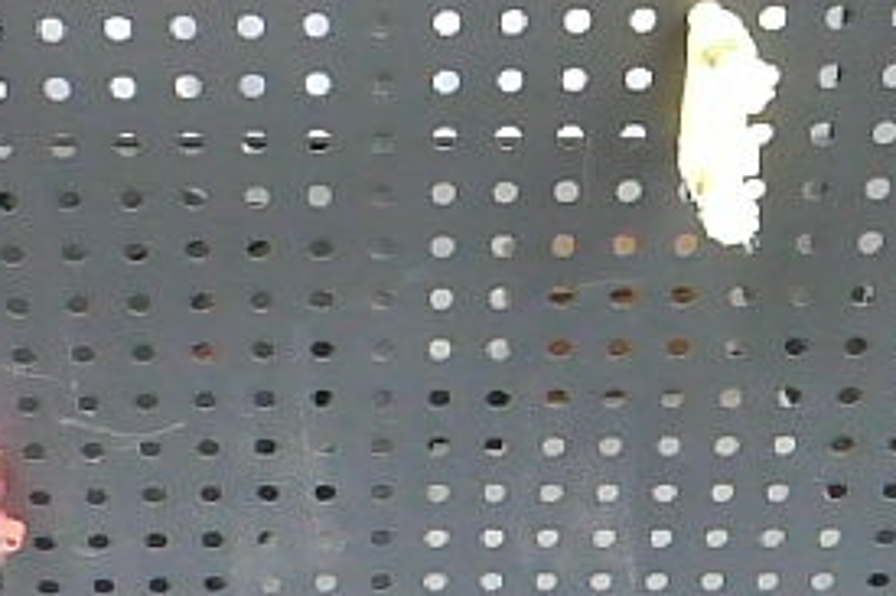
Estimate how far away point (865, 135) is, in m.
0.403
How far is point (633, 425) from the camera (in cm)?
43.7
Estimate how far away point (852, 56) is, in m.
0.393
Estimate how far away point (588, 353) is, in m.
0.427
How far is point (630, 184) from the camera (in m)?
0.406
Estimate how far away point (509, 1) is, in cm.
38.4
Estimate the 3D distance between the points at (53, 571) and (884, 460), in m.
0.236
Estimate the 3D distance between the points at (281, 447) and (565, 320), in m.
0.086
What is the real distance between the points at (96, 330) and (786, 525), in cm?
20.1
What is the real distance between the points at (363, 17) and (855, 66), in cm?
12.2
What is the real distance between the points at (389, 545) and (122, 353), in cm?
9.7
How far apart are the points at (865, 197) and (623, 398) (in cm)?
8.3
